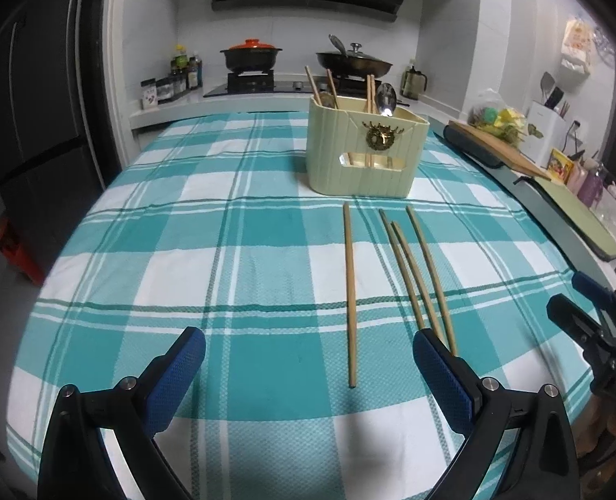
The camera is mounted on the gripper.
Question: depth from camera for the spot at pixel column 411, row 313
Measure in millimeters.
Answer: approx. 214 millimeters

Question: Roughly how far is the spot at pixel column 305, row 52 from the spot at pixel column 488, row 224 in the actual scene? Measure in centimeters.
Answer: approx. 119.2 centimeters

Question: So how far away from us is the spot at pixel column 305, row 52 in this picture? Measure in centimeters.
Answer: approx. 98.4 centimeters

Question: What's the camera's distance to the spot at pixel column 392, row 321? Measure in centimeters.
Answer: approx. 20.6 centimeters

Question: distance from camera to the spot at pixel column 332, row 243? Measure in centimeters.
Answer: approx. 27.7 centimeters

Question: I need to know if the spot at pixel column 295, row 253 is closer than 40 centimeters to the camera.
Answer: yes

